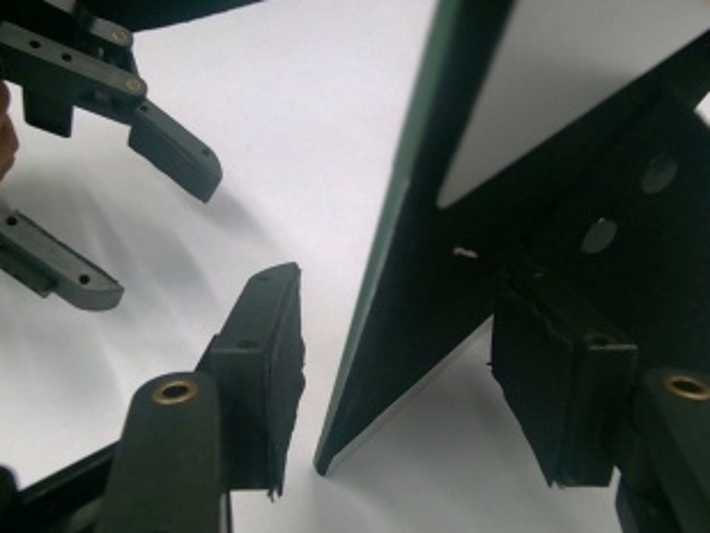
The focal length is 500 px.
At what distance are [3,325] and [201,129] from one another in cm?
15.2

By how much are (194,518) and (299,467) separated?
0.118 meters

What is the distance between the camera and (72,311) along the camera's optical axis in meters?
0.205

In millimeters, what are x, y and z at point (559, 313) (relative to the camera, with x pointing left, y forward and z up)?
(-32, 78, -7)

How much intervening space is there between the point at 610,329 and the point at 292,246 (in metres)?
0.169

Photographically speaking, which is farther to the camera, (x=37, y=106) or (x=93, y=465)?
(x=37, y=106)

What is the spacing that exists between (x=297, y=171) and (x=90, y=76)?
0.362 feet

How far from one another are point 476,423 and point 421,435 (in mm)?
19

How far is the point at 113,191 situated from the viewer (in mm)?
259

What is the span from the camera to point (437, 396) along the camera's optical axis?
17.4 centimetres

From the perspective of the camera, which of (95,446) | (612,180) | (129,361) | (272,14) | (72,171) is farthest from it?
(272,14)

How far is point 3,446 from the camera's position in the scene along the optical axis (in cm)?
16.6

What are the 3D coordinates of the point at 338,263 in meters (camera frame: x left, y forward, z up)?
(0.007, 0.220, 0.001)

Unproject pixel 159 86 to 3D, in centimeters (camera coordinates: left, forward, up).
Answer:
(13.2, 33.6, 12.2)

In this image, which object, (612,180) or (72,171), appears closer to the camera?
(612,180)

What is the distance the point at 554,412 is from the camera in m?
0.076

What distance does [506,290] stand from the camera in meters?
0.091

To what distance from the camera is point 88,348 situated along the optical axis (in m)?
0.192

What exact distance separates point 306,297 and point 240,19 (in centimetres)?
30.8

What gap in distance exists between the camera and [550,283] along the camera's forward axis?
0.088m

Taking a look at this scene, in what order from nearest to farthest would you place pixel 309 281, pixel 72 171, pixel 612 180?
pixel 612 180
pixel 309 281
pixel 72 171

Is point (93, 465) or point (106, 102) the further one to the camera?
point (106, 102)

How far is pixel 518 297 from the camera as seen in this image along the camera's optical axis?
0.087 m
